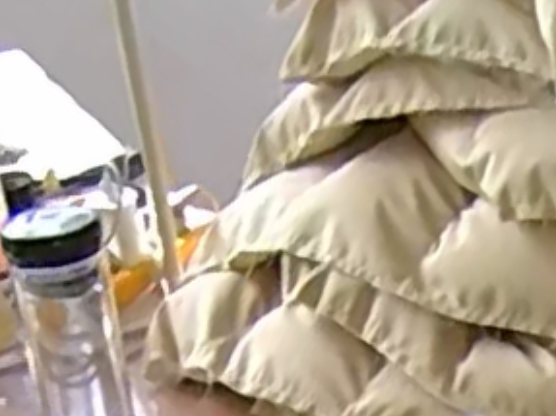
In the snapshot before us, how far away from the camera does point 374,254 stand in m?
0.83

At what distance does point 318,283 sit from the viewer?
33.52 inches

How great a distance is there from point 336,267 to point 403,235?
0.05 m

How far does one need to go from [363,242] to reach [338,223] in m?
0.03

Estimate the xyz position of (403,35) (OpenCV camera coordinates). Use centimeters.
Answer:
(8.7, -11.9, 84.2)

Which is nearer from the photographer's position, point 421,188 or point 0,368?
point 421,188

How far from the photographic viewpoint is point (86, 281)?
0.84 metres

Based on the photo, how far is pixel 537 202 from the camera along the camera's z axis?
2.453 ft

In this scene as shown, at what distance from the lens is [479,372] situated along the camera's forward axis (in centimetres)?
76.4

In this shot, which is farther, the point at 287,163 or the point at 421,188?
the point at 287,163

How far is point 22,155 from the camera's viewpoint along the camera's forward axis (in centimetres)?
163.3

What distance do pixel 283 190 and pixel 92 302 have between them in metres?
0.19

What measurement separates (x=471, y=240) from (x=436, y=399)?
4.46 inches

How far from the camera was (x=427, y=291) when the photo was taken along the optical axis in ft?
2.65

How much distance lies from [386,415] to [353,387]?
35 mm

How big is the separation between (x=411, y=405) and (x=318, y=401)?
71 mm

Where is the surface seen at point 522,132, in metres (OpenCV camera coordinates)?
(0.155, -0.048, 0.770)

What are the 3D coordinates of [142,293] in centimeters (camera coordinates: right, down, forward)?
(-12.4, 7.8, 113.2)

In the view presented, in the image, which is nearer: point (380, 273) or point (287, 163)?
point (380, 273)

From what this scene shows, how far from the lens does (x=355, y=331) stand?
2.701 feet

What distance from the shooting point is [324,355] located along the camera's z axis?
32.68 inches
